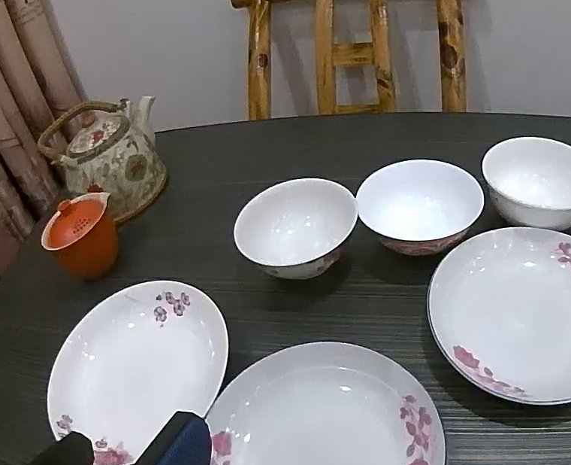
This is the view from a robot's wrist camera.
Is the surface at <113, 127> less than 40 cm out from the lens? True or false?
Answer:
False.
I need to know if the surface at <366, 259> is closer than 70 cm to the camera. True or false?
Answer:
True.
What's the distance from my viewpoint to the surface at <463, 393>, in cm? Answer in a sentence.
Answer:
That's 30 cm.
